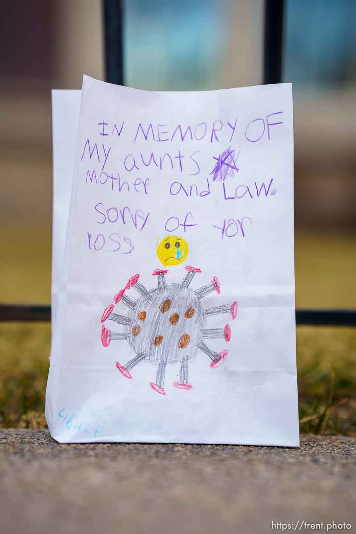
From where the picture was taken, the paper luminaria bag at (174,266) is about 55.9 centimetres away.
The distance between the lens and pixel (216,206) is 55.9 centimetres.
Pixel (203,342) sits 55.6 centimetres from the camera.
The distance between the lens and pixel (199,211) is 56.0 centimetres.
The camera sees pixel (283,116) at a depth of 55.6 centimetres.
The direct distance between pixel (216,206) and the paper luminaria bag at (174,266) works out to 5.7 centimetres.
